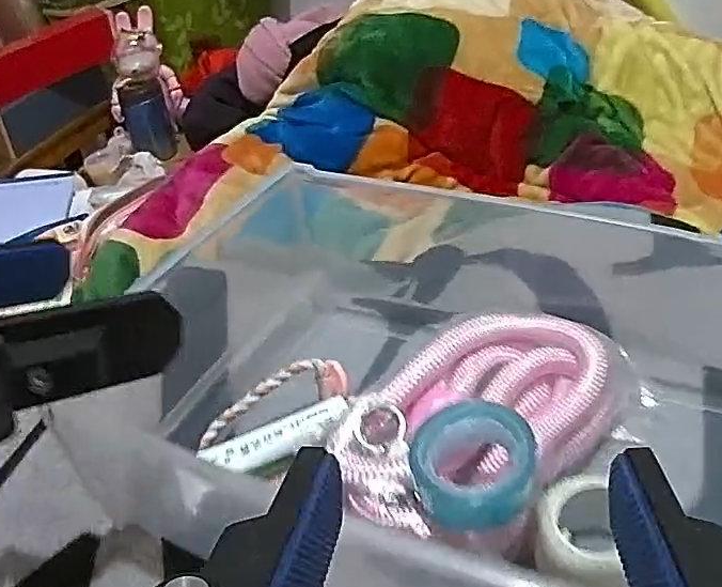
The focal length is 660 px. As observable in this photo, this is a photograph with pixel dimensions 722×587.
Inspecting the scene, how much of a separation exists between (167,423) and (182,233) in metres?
0.383

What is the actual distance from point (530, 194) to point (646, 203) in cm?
12.7

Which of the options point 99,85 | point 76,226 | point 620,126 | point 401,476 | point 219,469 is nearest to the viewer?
point 219,469

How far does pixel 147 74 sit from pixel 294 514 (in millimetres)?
1162

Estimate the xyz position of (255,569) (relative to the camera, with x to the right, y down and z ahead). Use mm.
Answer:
(-15, 37, 84)

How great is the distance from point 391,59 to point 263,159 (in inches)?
7.01

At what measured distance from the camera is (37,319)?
0.407ft

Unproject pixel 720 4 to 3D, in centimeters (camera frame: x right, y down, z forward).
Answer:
(84.2, -71.3, 131.5)

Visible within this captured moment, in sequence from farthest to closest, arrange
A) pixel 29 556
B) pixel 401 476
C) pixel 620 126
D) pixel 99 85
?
1. pixel 99 85
2. pixel 620 126
3. pixel 29 556
4. pixel 401 476

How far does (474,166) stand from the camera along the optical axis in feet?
2.278

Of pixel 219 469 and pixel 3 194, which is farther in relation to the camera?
pixel 3 194

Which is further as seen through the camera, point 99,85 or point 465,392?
point 99,85

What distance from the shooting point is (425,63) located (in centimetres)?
68.7

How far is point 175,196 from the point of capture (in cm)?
65.9

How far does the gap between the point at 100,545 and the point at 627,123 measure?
68.7cm

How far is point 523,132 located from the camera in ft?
2.257

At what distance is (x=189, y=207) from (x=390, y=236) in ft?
1.294

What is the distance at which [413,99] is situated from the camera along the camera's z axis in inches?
27.24

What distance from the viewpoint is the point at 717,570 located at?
0.073 meters

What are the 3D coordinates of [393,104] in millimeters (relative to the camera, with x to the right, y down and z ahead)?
(32, -204, 696)

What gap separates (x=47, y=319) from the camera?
0.411ft

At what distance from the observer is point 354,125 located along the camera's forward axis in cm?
68.8

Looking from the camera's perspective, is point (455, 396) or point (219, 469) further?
point (455, 396)
